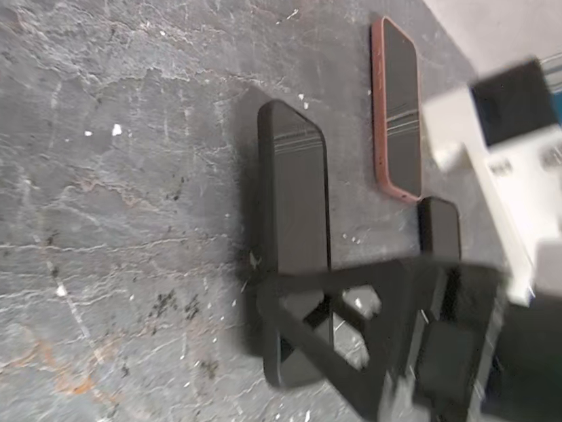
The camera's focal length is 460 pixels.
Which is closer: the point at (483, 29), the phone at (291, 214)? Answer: the phone at (291, 214)
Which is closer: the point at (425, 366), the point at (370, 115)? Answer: the point at (425, 366)
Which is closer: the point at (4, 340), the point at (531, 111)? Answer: the point at (4, 340)
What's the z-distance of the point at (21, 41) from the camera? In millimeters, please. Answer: approx. 181 millimetres
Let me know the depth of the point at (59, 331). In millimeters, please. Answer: approx. 171 millimetres
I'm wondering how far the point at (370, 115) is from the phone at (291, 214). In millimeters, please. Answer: approx. 191 millimetres
